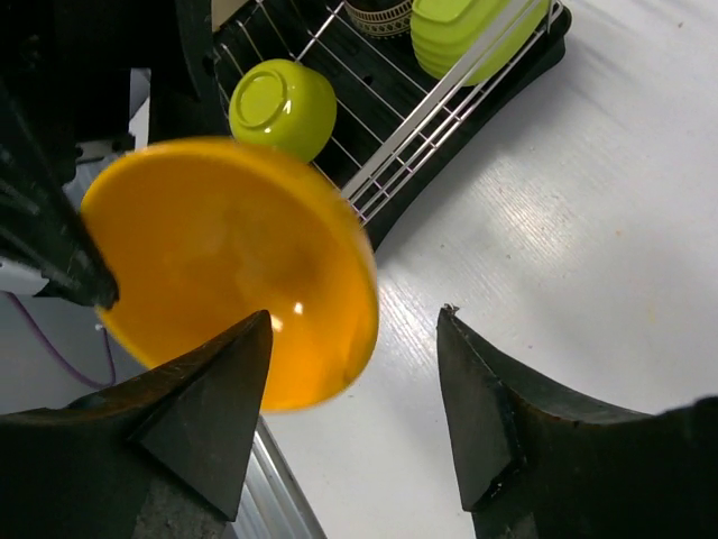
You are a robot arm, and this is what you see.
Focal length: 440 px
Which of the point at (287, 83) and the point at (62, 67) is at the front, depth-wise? the point at (62, 67)
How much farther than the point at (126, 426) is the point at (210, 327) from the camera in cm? 12.6 centimetres
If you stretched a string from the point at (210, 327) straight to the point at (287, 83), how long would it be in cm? 28.9 centimetres
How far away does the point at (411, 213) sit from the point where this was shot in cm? 45.0 centimetres
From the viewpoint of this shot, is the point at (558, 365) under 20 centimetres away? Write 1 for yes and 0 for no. 0
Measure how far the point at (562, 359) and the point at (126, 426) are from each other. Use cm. 37.1 centimetres
